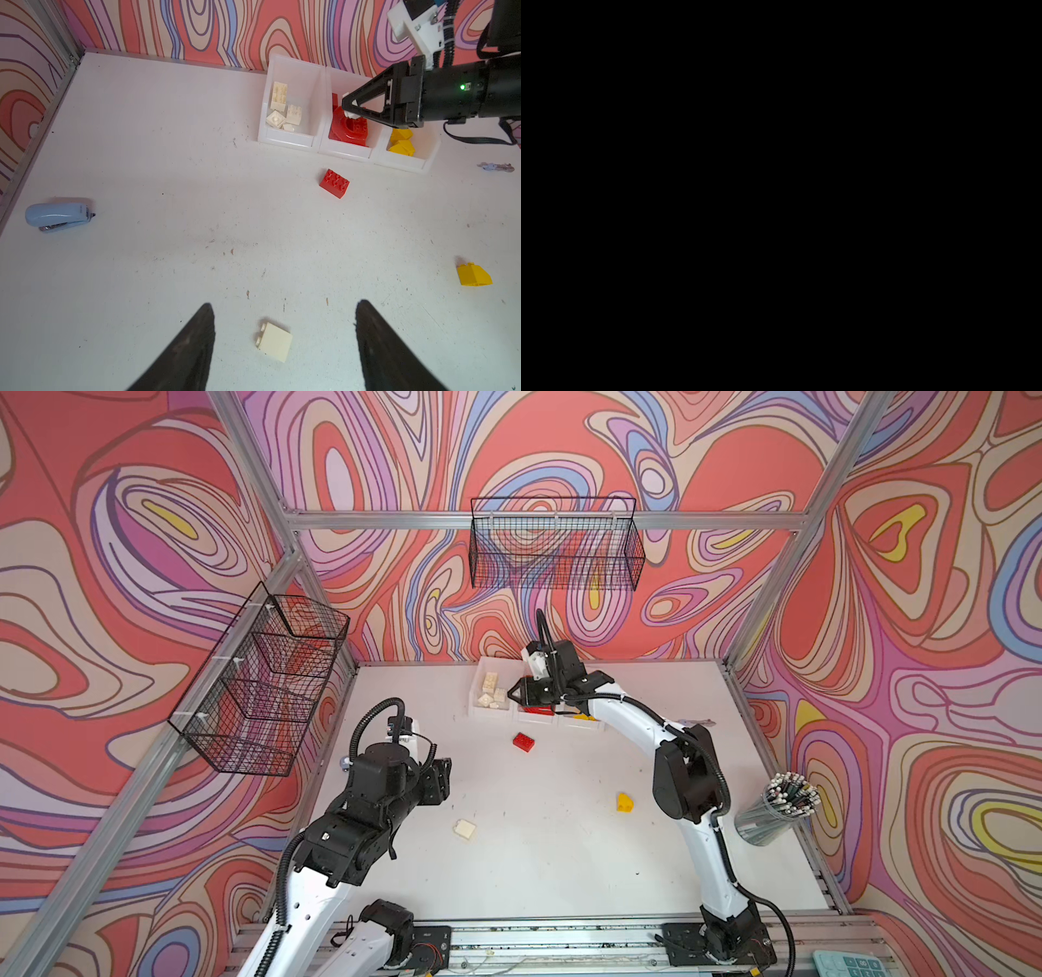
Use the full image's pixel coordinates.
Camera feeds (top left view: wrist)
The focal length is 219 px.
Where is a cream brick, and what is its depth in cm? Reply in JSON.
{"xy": [275, 341], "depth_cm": 28.8}
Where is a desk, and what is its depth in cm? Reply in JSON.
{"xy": [170, 170], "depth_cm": 38.1}
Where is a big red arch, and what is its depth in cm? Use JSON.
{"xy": [345, 131], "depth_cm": 45.2}
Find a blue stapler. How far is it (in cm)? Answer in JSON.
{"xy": [58, 217], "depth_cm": 28.6}
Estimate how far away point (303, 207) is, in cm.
40.0
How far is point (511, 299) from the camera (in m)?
0.400
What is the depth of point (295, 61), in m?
0.458
